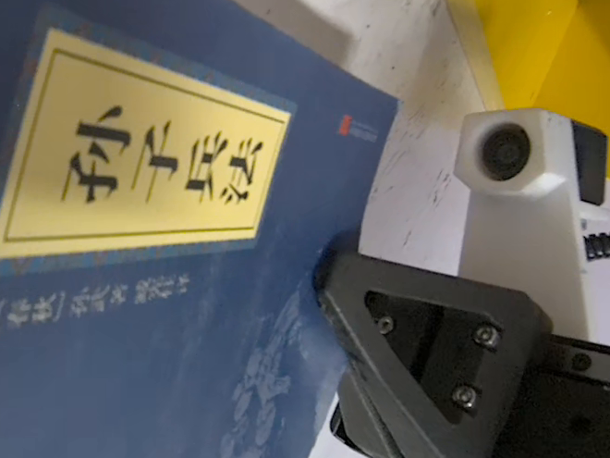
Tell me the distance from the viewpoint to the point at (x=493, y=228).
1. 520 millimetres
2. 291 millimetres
2
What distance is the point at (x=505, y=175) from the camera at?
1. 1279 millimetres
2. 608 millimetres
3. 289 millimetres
3
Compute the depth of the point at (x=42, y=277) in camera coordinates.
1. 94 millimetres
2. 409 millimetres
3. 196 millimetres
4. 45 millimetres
1
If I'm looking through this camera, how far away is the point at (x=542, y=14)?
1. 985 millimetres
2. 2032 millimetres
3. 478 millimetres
3
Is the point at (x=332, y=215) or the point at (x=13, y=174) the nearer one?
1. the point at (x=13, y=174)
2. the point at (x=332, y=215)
1
